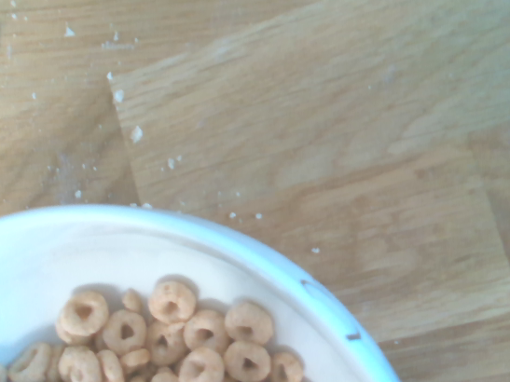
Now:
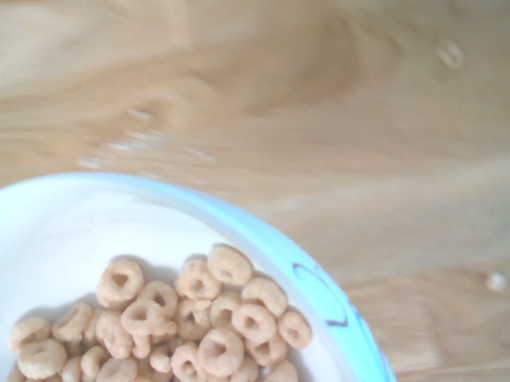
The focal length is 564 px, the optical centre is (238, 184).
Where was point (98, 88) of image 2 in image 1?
out of view
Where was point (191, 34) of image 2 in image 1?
out of view
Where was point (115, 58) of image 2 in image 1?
out of view
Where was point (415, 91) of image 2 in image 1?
out of view
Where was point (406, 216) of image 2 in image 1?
[444, 31]
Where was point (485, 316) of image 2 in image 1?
out of view
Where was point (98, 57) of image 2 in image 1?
out of view
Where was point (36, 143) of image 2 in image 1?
out of view
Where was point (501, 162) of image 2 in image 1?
out of view
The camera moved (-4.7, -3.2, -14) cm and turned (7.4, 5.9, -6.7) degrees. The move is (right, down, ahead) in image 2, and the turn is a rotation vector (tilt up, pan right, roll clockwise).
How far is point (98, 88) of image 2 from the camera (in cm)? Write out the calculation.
In image 1: out of view, so can't triangulate
Depth by eye ≈ 33.6 cm
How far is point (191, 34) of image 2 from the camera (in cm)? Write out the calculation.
In image 1: out of view, so can't triangulate
Depth by eye ≈ 33.4 cm
